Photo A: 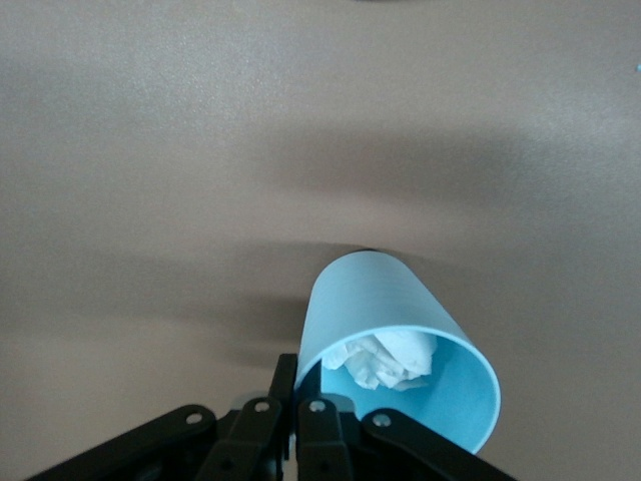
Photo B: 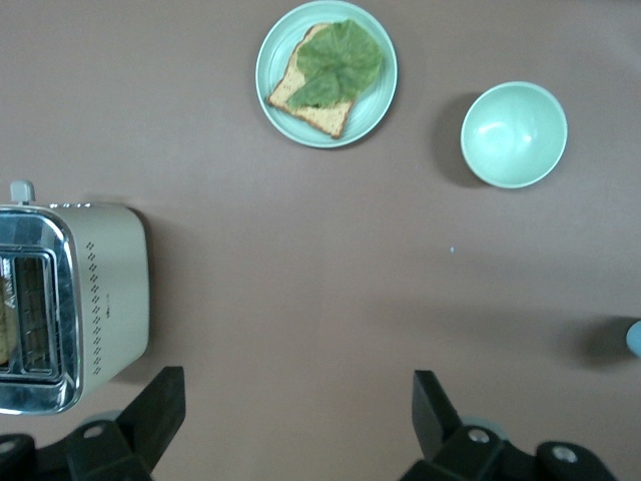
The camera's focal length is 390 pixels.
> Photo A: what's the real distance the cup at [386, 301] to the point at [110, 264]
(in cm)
I get 15.6 cm.
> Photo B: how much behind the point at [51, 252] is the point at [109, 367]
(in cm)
Depth difference is 8.7 cm.
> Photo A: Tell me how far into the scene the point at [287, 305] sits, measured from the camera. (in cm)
Approximately 21.6 cm.
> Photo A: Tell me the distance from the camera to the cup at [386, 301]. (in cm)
That's 14.1 cm.
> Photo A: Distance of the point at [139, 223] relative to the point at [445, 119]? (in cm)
Just about 16.4 cm.
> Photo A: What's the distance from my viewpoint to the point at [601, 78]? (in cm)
Looks like 17.9 cm.
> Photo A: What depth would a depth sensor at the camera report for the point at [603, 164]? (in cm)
Approximately 19.1 cm.
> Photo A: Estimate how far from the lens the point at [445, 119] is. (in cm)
Somewhere near 18.6 cm.
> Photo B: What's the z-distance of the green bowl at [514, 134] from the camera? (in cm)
The camera is 54.1 cm from the green bowl at [514, 134].
